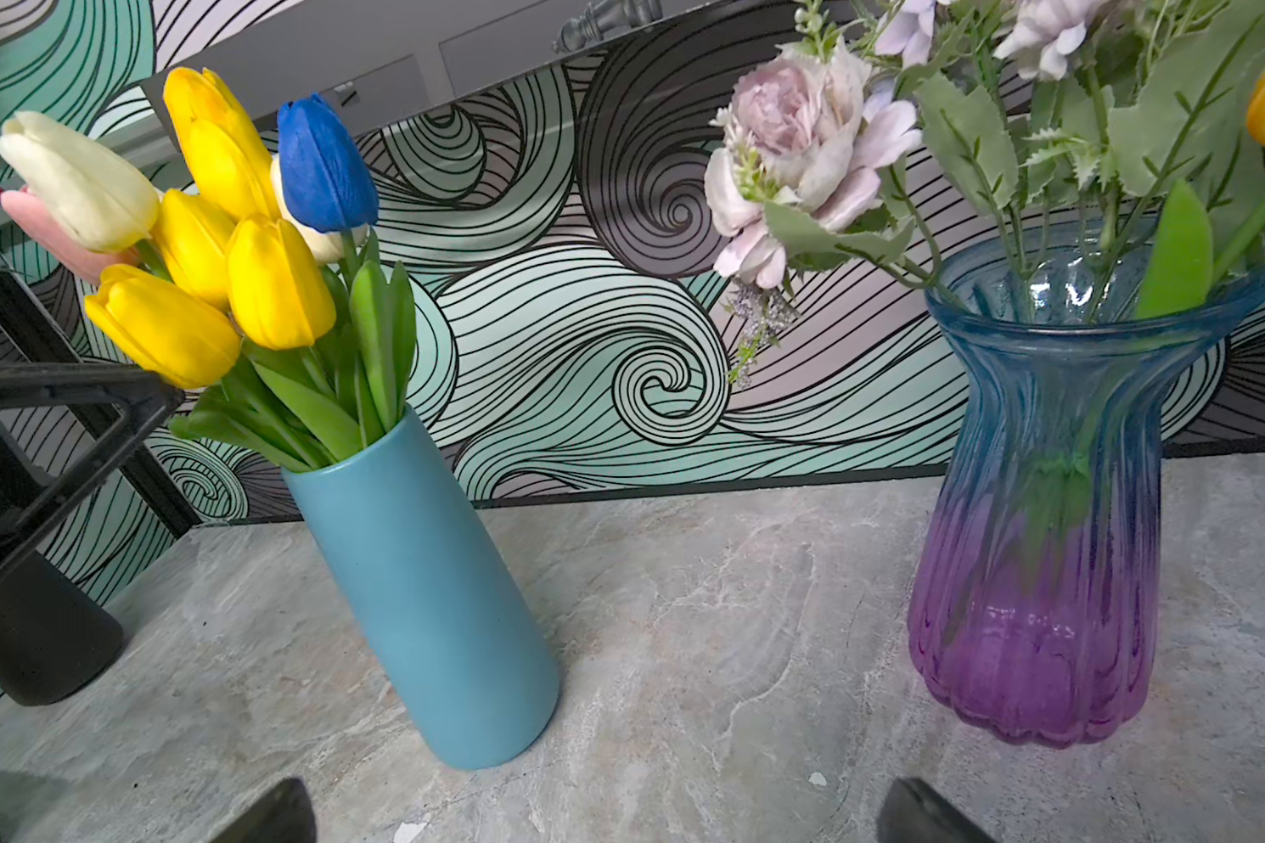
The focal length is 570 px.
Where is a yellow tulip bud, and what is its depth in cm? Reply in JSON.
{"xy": [282, 303], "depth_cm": 21.0}
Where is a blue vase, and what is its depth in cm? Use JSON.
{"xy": [396, 525], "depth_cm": 27.2}
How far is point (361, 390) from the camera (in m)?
0.252
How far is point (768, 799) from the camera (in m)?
0.321
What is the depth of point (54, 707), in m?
0.563
